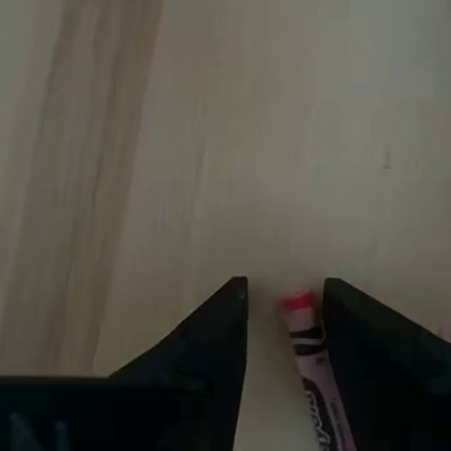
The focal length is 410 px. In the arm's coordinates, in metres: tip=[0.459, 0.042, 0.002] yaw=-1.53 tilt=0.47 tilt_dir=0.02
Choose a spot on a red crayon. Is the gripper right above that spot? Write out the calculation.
Red crayon: at (306, 357)
Where the gripper would land: (289, 299)
Gap right in the picture: about 0.003 m
Gap up in the picture: about -0.015 m
Picture right, in the arm's axes = (cos(yaw), sin(yaw)) = (cos(-1.53), sin(-1.53)) = (0.041, -0.999)
Picture up, in the arm's axes = (-sin(yaw), cos(yaw)) = (0.999, 0.041)
Move = gap right * picture right + gap up * picture up = 0.003 * (0.041, -0.999) + (-0.015) * (0.999, 0.041) = (-0.015, -0.004) m
Goal = tip + move = (0.459, 0.042) + (-0.015, -0.004) = (0.444, 0.038) m
Distance to move = sqrt((-0.015)^2 + (-0.004)^2) = 0.016 m
Lined up (within 0.02 m)? 0.016 < 0.02, so yes
